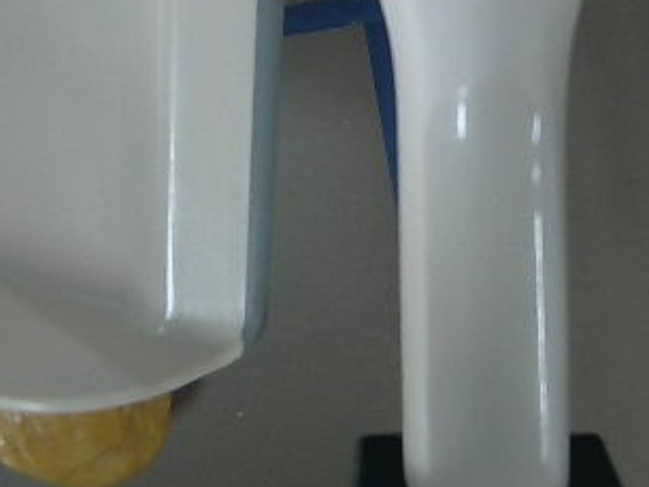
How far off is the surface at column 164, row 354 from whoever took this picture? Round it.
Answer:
23 centimeters.
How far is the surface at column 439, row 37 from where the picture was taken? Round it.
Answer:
13 centimeters.
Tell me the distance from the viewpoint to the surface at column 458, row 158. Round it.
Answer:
13 centimeters.
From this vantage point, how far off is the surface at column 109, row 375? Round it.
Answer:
23 centimeters.
